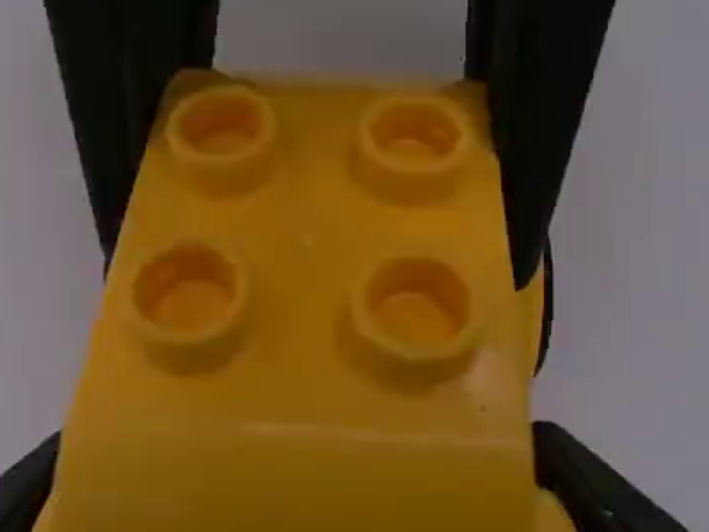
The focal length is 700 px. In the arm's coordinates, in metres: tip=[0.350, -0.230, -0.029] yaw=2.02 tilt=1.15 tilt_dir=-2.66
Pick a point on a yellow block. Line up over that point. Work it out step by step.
Yellow block: at (297, 454)
Going straight down, the gripper lands at: (306, 465)
Gap right in the image ~ 0.002 m
Gap up in the image ~ -0.016 m
Image right, in the arm's axes = (cos(yaw), sin(yaw)) = (cos(2.02), sin(2.02)) = (-0.434, 0.901)
Image up, in the arm's axes = (-sin(yaw), cos(yaw)) = (-0.901, -0.434)
Move = gap right * image right + gap up * image up = 0.002 * (-0.434, 0.901) + (-0.016) * (-0.901, -0.434) = (0.014, 0.009) m
Target = tip + move = (0.350, -0.230) + (0.014, 0.009) = (0.364, -0.221) m
Length of the move = sqrt(0.014**2 + 0.009**2) = 0.017 m
Lined up before the move (within 0.02 m)? 0.017 < 0.02, so yes
